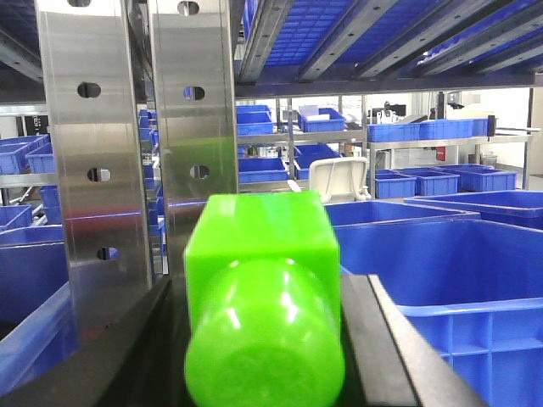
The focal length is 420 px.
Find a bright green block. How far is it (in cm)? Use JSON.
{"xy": [263, 252], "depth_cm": 8.6}
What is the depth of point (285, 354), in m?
0.074
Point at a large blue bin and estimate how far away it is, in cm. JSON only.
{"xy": [366, 212], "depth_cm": 110.0}
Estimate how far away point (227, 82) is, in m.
0.255
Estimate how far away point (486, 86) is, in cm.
108.8
